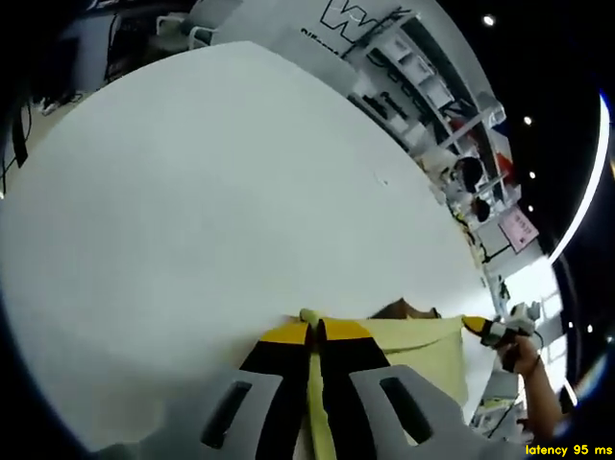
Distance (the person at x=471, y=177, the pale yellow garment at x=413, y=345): 1668 millimeters
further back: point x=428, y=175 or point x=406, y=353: point x=428, y=175
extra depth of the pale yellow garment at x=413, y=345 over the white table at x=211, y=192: 27 millimeters
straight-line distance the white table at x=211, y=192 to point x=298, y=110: 269 millimeters
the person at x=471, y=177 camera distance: 1222 millimeters
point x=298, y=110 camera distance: 322 millimeters
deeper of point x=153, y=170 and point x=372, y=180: point x=372, y=180
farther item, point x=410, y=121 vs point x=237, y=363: point x=410, y=121
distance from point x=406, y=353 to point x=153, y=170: 270 millimeters
